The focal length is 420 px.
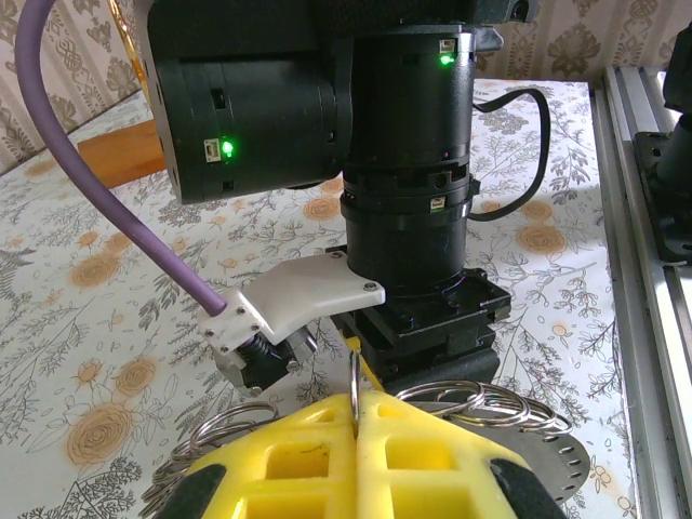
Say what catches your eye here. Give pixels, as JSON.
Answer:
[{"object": "keyring", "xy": [354, 381]}]

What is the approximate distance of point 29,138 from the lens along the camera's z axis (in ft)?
1.92

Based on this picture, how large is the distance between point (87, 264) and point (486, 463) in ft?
1.40

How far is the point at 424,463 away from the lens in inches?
2.87

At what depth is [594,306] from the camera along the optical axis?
0.988 feet

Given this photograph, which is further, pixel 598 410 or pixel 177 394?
pixel 177 394

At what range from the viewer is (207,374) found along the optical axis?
0.29 m

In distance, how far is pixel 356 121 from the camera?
0.507 ft

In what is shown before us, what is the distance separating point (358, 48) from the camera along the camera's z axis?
0.14m

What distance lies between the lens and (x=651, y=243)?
341 mm

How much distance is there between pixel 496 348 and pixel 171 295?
26.0 cm

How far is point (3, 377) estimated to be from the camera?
30.8 cm

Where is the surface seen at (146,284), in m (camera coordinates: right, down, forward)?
(-0.177, 0.022, 0.366)

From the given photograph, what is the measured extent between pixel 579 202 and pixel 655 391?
0.19 m

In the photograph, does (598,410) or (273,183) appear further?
(598,410)

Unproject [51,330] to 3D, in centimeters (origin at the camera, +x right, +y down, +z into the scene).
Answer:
(-24.2, 5.7, 33.8)

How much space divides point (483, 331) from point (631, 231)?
25.0 centimetres

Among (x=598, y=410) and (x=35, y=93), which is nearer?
(x=35, y=93)
